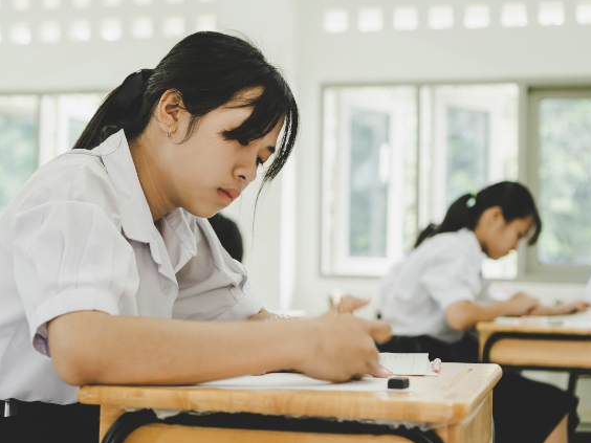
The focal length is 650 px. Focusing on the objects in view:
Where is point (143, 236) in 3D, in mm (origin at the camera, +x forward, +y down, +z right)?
(985, 22, -232)

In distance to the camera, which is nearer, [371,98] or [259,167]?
[259,167]

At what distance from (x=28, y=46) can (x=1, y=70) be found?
0.29 m

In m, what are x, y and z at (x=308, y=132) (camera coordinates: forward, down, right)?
(4.68, -0.65, 0.10)

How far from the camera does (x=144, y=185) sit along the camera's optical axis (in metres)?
1.10

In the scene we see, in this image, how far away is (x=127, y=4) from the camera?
4.83 meters

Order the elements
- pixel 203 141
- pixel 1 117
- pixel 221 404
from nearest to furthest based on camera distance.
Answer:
1. pixel 221 404
2. pixel 203 141
3. pixel 1 117

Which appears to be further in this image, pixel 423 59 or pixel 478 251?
pixel 423 59

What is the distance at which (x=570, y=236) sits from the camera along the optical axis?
448 cm

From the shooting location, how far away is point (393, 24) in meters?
4.58

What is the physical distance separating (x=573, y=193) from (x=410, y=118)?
4.09 feet

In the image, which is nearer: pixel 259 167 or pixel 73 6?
pixel 259 167

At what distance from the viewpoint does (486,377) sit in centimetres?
91

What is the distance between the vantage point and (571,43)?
4366 mm

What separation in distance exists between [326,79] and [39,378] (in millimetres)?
3981

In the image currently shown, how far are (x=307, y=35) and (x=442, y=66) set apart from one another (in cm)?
100

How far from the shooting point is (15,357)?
894 mm

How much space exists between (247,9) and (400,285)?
8.37 ft

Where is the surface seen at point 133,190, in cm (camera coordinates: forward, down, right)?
(100, -5, -25)

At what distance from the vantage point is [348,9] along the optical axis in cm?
464

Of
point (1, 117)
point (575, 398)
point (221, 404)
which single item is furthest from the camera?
point (1, 117)

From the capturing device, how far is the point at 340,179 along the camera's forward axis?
4.76m

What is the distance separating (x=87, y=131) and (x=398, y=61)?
3704mm
